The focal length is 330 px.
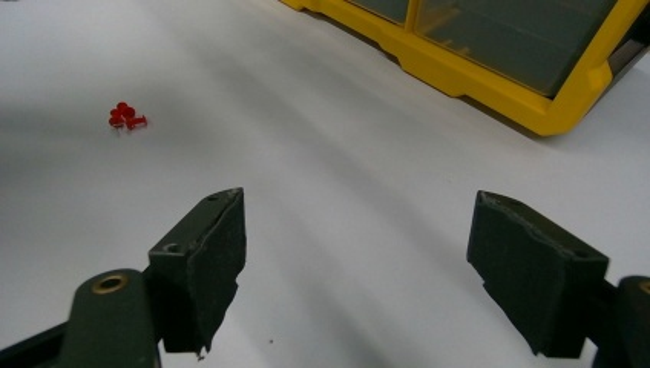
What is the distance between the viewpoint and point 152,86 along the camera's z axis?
0.898 ft

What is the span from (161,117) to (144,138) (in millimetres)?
23

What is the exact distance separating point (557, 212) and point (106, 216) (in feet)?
0.851

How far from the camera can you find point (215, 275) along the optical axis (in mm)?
76

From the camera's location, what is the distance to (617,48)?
0.182 meters

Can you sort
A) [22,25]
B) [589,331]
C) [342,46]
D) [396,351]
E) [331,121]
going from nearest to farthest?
[589,331] → [396,351] → [331,121] → [342,46] → [22,25]

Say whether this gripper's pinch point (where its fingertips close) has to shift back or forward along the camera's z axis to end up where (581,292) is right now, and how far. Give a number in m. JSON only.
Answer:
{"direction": "back", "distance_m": 0.047}

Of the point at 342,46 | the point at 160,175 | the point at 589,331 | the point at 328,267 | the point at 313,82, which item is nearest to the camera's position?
the point at 589,331

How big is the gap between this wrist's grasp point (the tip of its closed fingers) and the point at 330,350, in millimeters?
76

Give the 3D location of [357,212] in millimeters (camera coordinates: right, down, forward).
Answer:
(19, 16, 190)

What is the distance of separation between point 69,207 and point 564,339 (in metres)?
0.245

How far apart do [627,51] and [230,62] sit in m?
0.278

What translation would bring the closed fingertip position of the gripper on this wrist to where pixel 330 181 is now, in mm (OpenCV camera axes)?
(-5, -8, 92)

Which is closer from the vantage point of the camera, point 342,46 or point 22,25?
point 342,46

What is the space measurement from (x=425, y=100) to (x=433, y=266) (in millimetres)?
132

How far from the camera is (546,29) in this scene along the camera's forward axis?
7.56 inches

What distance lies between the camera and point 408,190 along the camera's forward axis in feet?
0.649

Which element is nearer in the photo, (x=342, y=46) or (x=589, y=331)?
(x=589, y=331)

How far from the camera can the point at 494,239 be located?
87 millimetres

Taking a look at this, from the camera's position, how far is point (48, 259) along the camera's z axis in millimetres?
180

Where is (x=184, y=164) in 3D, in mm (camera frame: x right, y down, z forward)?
(-92, -12, 219)

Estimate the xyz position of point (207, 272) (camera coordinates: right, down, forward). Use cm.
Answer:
(-2.5, 1.9, 7.1)

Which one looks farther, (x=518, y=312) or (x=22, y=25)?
(x=22, y=25)

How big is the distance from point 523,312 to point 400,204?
0.117 metres

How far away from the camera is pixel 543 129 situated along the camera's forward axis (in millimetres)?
211

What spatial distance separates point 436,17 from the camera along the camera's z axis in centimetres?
24.2

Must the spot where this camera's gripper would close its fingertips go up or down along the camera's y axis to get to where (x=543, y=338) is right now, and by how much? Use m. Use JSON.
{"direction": "down", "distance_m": 0.027}
